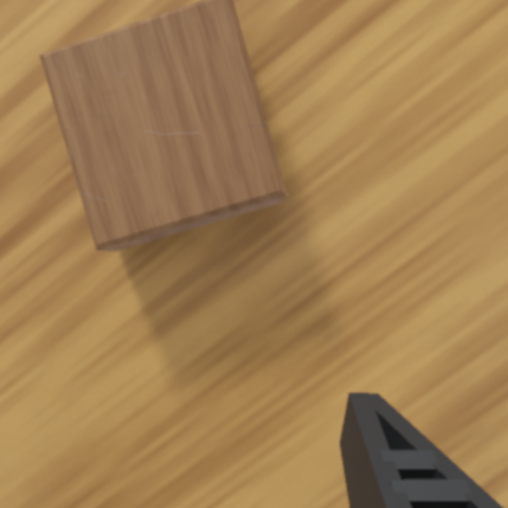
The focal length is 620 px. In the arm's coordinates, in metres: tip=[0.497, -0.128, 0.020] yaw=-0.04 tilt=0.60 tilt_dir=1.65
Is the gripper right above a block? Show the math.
Block: pixel (164, 124)
Where the gripper would land if it went straight down: (113, 368)
Offset right in the picture ≈ 0.017 m
Offset up in the picture ≈ 0.055 m
Picture right, in the arm's axes = (cos(yaw), sin(yaw)) = (cos(-0.04), sin(-0.04)) = (0.999, -0.040)
Picture up, in the arm's axes = (-sin(yaw), cos(yaw)) = (0.040, 0.999)
Move = offset right × picture right + offset up × picture up = 0.017 × (0.999, -0.040) + 0.055 × (0.040, 0.999) = (0.019, 0.054) m
New position = tip + move = (0.497, -0.128) + (0.019, 0.054) = (0.516, -0.074) m
Length of the move = √(0.019² + 0.054²) = 0.057 m
Lined up (within 0.02 m)? 0.057 ≥ 0.02, so no
